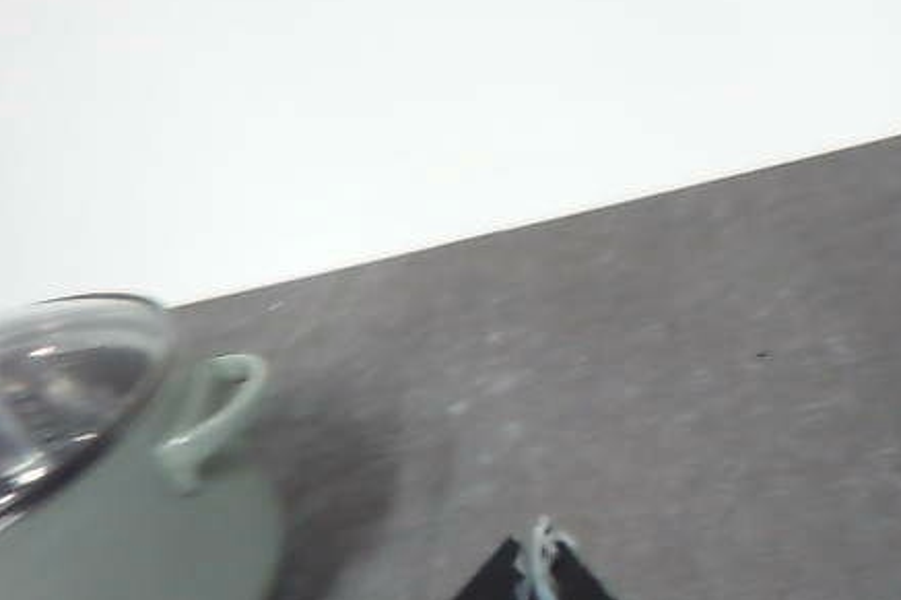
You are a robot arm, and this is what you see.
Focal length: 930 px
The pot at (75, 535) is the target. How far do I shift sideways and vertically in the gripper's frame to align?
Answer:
Left by 0.173 metres; down by 0.107 metres
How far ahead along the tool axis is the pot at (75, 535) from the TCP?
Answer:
~0.188 metres
